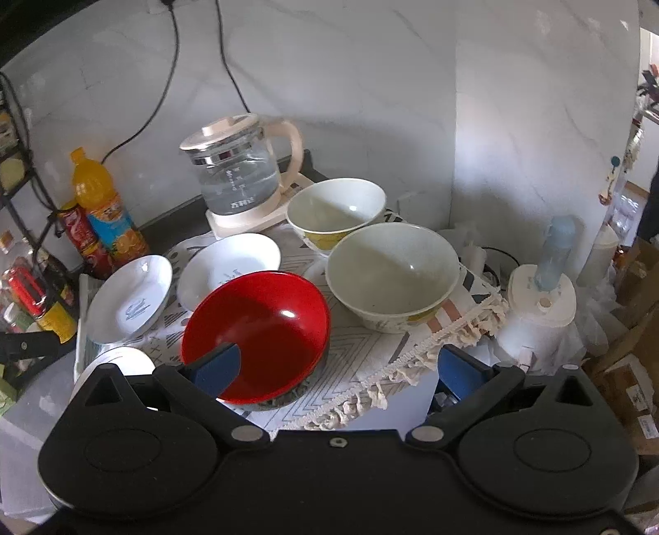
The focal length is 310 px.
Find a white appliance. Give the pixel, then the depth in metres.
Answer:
[539,304], 0.627 metres

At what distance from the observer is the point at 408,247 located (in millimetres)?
392

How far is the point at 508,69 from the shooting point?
61.0 cm

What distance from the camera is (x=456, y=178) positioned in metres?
1.04

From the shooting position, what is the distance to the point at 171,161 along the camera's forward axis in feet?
1.77

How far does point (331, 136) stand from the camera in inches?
27.91

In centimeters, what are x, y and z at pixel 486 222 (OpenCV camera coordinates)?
(54.4, -18.2, 101.6)

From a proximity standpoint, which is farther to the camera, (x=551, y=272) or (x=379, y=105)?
(x=379, y=105)

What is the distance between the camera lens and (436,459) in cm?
4.8

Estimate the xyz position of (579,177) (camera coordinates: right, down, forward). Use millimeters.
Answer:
(647, -255, 600)

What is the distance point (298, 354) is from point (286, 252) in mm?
205

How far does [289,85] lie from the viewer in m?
0.58

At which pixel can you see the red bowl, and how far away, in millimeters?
[255, 330], 364 millimeters

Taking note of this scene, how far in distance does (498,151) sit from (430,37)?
16.03 inches

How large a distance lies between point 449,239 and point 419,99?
49.8 cm

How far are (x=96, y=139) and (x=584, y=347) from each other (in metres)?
1.31

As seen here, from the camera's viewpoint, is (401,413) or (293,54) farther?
(401,413)

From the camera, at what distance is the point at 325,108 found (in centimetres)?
65.3

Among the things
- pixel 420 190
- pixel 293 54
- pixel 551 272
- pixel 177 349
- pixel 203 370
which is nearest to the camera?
pixel 203 370
